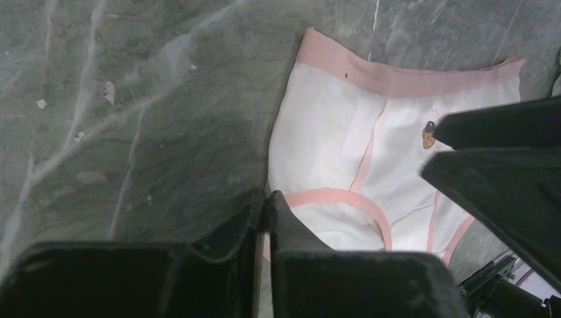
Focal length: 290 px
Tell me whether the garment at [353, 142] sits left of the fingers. no
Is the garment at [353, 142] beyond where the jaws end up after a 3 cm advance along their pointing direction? yes
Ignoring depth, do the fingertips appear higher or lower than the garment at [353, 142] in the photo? lower
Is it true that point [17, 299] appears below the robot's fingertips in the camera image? yes
